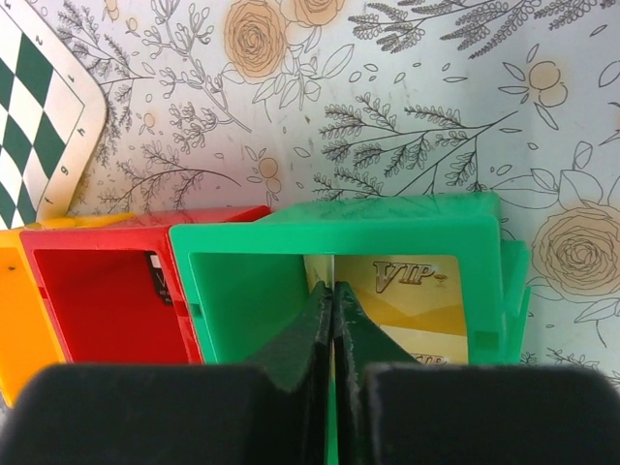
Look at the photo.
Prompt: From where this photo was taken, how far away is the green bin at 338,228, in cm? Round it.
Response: 12

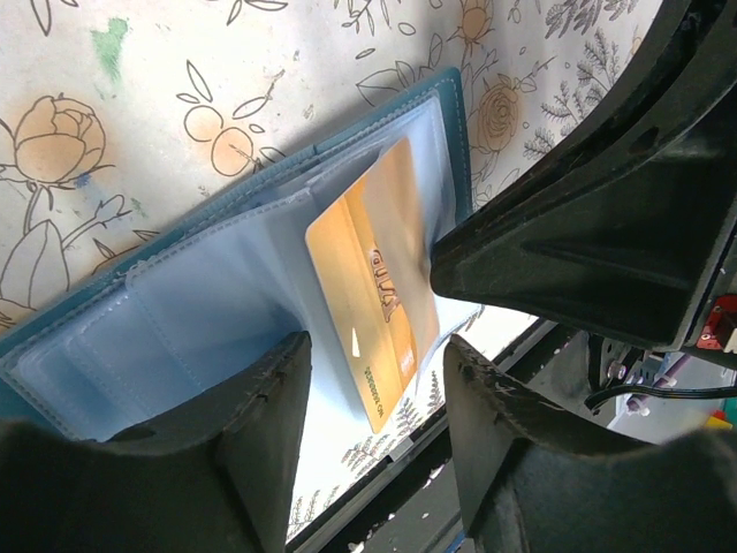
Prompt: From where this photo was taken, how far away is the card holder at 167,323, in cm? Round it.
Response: 12

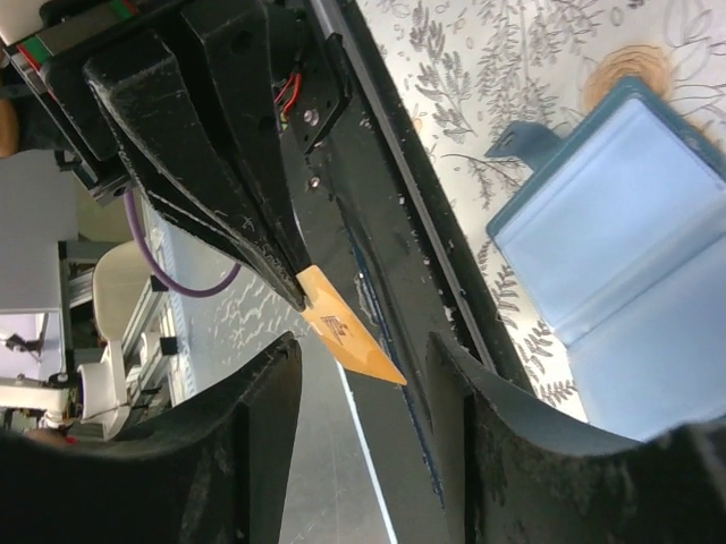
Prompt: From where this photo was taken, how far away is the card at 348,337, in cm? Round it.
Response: 20

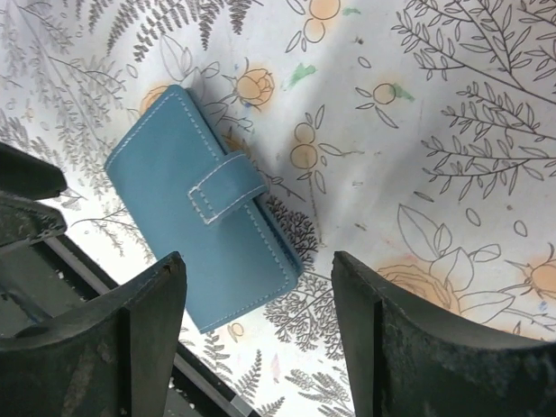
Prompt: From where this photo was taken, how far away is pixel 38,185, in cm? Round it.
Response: 19

